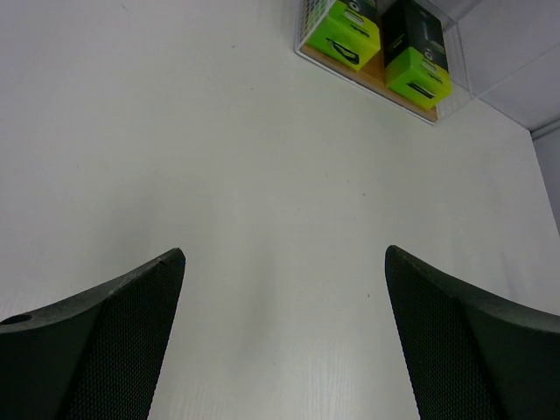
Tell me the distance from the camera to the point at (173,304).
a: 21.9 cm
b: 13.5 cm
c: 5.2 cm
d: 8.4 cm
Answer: b
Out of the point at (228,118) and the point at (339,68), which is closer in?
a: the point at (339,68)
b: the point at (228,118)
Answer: b
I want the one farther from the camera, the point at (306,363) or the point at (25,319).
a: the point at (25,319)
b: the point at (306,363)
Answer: b
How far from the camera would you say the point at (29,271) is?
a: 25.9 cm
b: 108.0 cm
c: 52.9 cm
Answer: a
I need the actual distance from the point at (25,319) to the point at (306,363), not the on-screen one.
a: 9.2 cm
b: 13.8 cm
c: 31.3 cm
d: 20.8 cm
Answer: c
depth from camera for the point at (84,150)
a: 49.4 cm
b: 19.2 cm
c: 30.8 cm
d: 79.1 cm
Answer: c
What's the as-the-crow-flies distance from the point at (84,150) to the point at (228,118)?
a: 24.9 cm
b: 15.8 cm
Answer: b
